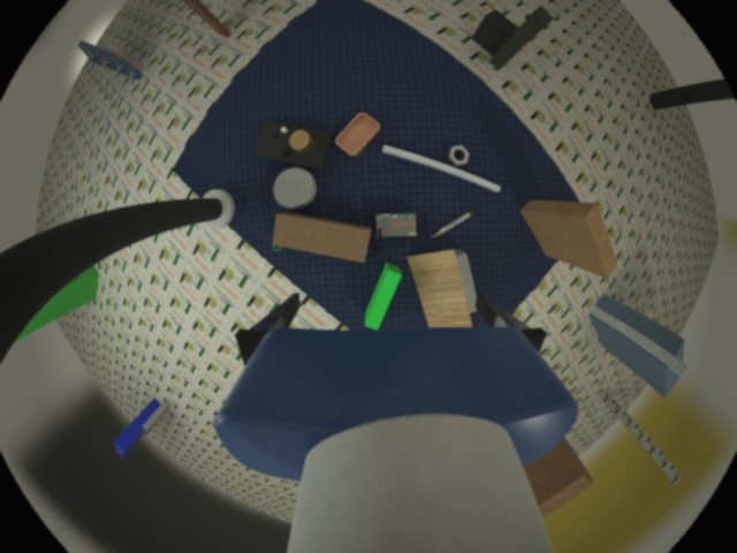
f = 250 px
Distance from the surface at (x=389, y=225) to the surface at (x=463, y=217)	6.3 inches
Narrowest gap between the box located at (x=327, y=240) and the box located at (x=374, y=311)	1.8 inches
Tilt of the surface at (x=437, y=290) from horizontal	37 deg
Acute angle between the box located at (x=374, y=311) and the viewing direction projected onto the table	17 deg
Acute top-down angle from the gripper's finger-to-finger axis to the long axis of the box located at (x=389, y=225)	3 deg
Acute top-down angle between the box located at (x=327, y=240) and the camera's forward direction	83 deg
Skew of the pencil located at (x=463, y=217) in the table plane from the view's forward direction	53 deg
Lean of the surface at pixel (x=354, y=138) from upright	90 deg
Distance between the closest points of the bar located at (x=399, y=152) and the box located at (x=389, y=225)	4.1 inches
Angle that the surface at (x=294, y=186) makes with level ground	0 deg
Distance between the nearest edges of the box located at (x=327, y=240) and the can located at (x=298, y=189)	0.4 inches
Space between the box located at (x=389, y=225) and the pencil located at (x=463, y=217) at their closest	1.5 inches
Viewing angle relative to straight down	16 deg
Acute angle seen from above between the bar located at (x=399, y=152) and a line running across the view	15 deg
